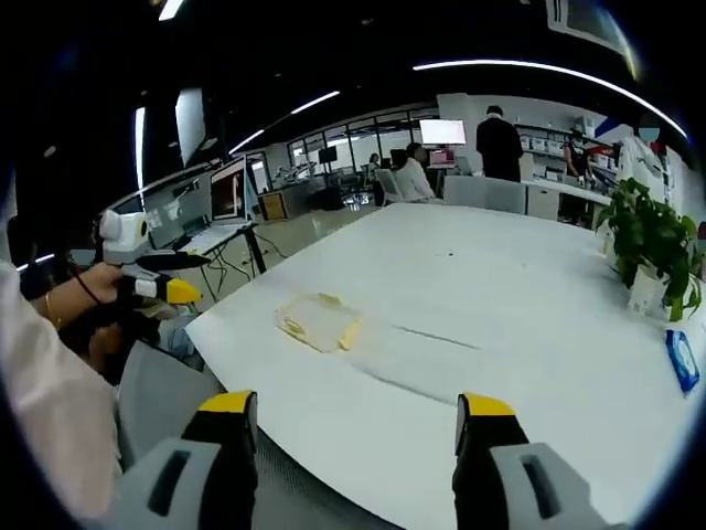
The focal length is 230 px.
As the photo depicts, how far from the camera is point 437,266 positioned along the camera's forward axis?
56.2 cm

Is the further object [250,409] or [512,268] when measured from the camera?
[512,268]

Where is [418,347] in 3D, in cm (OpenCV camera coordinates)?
(10.1, 10.2, 34.9)

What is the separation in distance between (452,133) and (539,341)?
298.6 centimetres

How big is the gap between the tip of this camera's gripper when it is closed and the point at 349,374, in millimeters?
215

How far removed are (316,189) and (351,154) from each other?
49.54 inches

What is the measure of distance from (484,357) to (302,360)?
290mm

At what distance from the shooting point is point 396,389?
28.9 centimetres

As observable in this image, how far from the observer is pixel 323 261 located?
2.296ft

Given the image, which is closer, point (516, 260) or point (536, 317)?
point (536, 317)

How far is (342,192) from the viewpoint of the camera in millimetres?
4958

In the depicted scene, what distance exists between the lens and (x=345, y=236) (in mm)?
866

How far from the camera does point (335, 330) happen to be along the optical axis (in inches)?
16.34

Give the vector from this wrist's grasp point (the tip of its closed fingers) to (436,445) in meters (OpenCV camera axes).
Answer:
(0.082, 0.130, 0.079)

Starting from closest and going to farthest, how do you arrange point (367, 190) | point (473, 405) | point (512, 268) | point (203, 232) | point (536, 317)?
point (473, 405) → point (536, 317) → point (512, 268) → point (203, 232) → point (367, 190)

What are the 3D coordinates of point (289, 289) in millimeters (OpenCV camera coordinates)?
(-167, 18, 582)

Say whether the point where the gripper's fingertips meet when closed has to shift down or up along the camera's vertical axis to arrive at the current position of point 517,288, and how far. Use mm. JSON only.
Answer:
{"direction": "up", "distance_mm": 42}

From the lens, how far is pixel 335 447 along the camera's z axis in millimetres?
227

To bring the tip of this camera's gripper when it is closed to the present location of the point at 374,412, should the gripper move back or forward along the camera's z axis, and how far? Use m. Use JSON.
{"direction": "forward", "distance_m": 0.136}

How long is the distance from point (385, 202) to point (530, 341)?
8.260 ft

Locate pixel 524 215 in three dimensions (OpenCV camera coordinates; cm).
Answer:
(80.3, -31.6, 85.2)

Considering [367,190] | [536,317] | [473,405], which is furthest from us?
[367,190]

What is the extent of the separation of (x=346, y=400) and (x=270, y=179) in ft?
18.90

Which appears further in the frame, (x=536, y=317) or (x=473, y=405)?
(x=536, y=317)

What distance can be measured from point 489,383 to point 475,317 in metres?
0.15

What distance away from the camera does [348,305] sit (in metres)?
0.48

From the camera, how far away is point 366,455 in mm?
213
